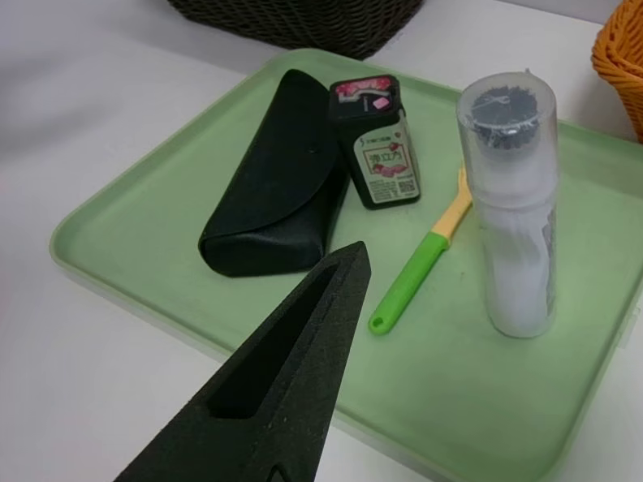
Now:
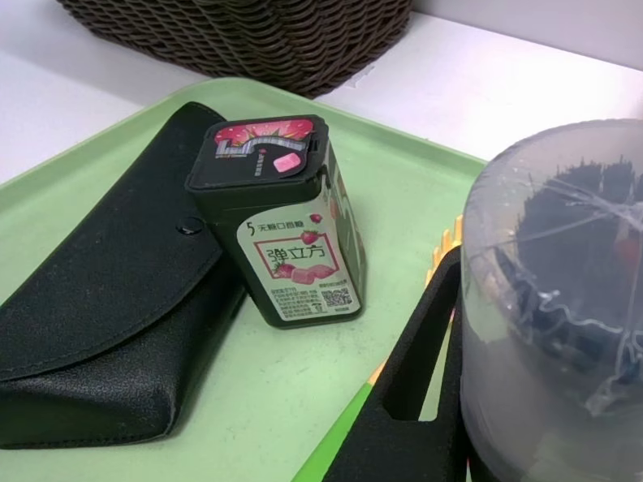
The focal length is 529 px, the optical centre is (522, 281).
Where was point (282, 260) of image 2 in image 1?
[377, 161]
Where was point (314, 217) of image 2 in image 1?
[396, 134]
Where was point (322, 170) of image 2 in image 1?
[400, 106]
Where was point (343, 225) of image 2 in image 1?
[410, 141]
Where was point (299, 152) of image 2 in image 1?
[386, 97]
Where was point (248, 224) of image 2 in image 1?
[360, 139]
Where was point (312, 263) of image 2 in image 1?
[394, 163]
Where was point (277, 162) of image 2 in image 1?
[375, 103]
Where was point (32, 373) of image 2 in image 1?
[248, 229]
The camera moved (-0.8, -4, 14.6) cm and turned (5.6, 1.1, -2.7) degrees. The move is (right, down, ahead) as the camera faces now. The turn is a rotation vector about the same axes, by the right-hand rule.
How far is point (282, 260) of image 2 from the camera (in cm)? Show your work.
Same point in image 1: (377, 161)
Lens distortion: small
Corrected for the turn = (377, 161) rotated by (-5.6, -1.1, 2.7) degrees = (373, 207)
Disparity in x = 373 - 282 = 91 px
Pixels from centre = 373 - 522 = -149 px
Depth = (focal length * move right - pixels from centre * move ahead) / disparity = (529 * (-0.8) - (-149) * 14.6) / 91 = (-423.2 - (-2175.4)) / 91 = 1752.2 / 91 = 19.3 cm
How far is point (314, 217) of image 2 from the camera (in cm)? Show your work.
Same point in image 1: (396, 134)
Lens distortion: small
Corrected for the turn = (396, 134) rotated by (-5.6, -1.1, 2.7) degrees = (394, 182)
Disparity in x = 394 - 314 = 80 px
Pixels from centre = 394 - 522 = -128 px
Depth = (focal length * move right - pixels from centre * move ahead) / disparity = (529 * (-0.8) - (-128) * 14.6) / 80 = (-423.2 - (-1868.8)) / 80 = 1445.6 / 80 = 18.1 cm
